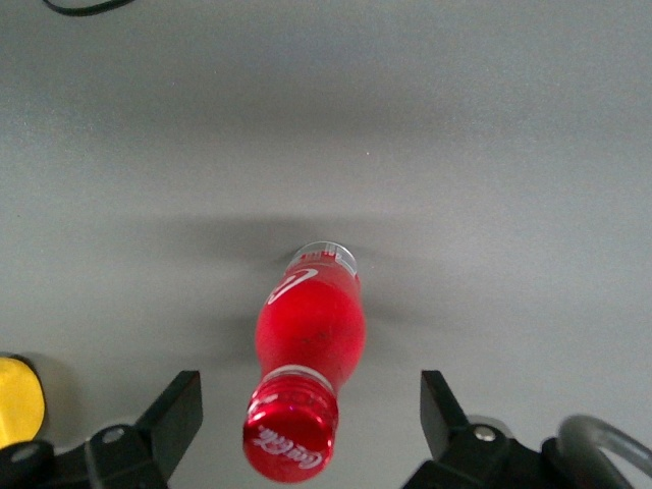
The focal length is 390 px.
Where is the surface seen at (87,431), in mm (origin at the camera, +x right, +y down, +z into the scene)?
(-195, 149, 311)

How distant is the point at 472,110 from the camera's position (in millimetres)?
258

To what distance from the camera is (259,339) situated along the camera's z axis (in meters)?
0.162

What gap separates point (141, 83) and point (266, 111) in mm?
86

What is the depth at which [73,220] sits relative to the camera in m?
0.280

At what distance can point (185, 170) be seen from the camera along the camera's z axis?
27.1 cm

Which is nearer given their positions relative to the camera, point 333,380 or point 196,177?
point 333,380

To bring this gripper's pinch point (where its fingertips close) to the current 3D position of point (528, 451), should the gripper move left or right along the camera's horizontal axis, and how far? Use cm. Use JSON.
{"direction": "right", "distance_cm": 5.9}

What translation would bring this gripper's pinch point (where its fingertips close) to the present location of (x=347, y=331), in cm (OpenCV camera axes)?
(1.7, -1.8, 0.4)

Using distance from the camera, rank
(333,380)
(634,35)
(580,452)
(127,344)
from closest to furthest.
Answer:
(580,452)
(333,380)
(634,35)
(127,344)

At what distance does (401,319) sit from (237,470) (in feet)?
0.594

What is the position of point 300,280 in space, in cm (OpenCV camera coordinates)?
(-1.4, 1.6, 17.8)

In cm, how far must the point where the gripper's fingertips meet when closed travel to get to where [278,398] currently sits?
5.0

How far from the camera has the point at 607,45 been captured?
0.248 m

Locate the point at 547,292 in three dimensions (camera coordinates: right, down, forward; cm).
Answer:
(15.5, 3.4, 27.9)

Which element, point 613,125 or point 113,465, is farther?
point 613,125

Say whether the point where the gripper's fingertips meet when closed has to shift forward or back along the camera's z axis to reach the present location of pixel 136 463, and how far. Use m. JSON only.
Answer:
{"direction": "back", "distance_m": 0.065}

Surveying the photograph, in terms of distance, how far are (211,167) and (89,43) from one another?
0.370 ft

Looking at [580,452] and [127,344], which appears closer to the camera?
[580,452]

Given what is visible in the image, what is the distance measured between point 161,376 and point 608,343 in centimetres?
33.5

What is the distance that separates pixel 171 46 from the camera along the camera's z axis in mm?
256

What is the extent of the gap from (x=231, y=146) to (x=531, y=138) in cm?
20.1

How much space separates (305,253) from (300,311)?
98 mm

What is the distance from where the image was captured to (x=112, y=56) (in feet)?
0.848

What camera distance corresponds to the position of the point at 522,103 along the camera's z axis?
0.256 m

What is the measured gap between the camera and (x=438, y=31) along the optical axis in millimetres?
250

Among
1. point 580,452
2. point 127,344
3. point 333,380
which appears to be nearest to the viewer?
point 580,452
